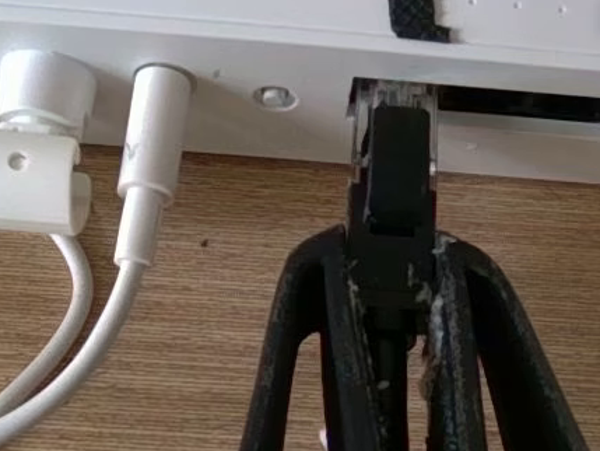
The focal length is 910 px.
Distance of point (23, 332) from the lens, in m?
Around 0.141 m.

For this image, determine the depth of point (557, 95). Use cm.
Around 14.0 cm.

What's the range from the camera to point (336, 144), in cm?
Around 14.8 cm.

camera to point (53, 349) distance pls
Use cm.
Around 13.8 cm.

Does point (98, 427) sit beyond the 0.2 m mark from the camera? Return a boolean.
False

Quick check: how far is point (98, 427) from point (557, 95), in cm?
Around 8.6 cm.

